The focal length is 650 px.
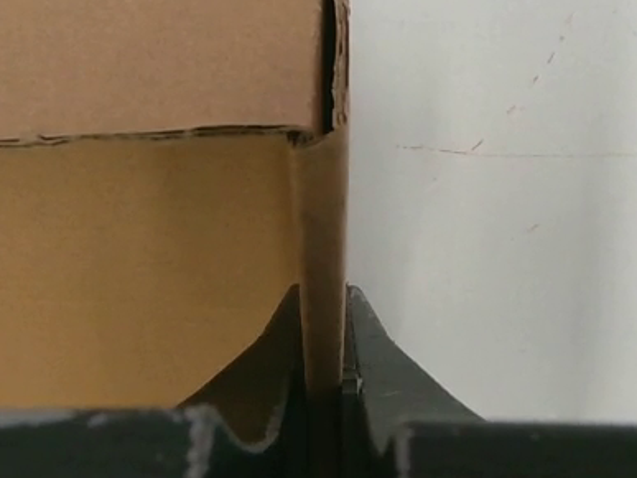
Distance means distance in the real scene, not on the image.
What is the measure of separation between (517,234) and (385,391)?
0.16 meters

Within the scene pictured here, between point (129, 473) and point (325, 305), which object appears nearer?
point (129, 473)

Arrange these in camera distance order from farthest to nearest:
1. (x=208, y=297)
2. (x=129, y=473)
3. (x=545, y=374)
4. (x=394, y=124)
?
(x=394, y=124) → (x=545, y=374) → (x=208, y=297) → (x=129, y=473)

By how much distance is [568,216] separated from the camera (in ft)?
0.77

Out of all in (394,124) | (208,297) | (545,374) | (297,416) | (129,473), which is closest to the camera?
(129,473)

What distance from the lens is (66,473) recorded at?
3.3 cm

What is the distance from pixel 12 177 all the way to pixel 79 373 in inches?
2.40

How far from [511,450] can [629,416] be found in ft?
0.70

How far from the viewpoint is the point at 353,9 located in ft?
0.87

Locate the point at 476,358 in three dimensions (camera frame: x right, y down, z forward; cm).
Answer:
(5.5, 4.1, 22.9)

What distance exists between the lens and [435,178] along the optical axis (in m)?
0.24

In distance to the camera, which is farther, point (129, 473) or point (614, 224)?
point (614, 224)

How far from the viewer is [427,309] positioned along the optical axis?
235 mm

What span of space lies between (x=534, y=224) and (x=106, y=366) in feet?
0.51

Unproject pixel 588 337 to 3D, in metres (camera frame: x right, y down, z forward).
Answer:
(0.094, 0.034, 0.226)

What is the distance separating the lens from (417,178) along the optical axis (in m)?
0.25

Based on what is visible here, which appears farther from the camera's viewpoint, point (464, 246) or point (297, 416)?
point (464, 246)

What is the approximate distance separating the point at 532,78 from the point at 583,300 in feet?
0.29

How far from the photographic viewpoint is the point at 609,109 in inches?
9.55

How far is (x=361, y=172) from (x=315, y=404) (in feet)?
0.55

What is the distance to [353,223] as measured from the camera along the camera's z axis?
0.804 ft

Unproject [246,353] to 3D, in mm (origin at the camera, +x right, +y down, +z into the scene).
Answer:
(-12, 18, 103)

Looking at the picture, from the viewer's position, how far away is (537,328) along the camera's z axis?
22.8 centimetres
